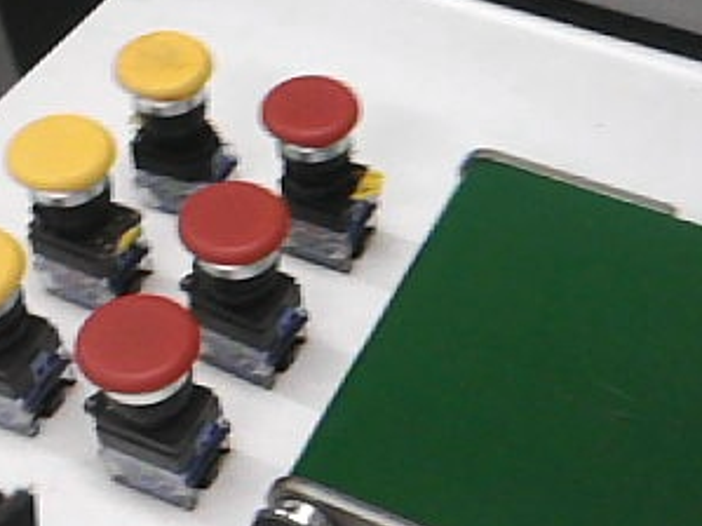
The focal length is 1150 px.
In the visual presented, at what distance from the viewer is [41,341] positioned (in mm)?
413

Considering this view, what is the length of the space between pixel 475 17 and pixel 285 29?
0.097 metres

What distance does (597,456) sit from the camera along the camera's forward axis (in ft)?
1.107

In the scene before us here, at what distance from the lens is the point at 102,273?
44.3 cm

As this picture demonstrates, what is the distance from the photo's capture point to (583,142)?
526mm

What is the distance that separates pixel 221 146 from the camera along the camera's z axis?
1.598 ft

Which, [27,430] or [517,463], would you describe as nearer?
[517,463]

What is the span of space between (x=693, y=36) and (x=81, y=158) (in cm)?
31.3

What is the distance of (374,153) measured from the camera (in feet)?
1.721

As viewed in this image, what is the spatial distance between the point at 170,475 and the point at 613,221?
6.91 inches

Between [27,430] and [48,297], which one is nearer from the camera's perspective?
[27,430]

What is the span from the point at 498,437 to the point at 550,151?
0.213 meters

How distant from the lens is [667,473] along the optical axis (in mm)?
333

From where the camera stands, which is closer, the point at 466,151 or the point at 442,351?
the point at 442,351

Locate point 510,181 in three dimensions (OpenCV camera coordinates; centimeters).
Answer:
(5.8, -2.9, 41.3)

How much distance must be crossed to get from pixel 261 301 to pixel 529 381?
10.9 centimetres

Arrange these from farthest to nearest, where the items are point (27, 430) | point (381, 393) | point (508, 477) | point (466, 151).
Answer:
point (466, 151) → point (27, 430) → point (381, 393) → point (508, 477)

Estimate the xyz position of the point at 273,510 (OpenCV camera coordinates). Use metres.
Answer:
(-0.022, 0.070, 0.327)

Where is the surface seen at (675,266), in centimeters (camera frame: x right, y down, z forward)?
(11.0, 0.1, 38.5)

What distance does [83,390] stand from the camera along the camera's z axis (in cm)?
44.1

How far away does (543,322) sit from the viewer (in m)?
0.371

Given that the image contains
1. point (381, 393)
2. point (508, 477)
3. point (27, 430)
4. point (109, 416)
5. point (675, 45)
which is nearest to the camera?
point (508, 477)

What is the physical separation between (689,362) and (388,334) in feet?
0.317
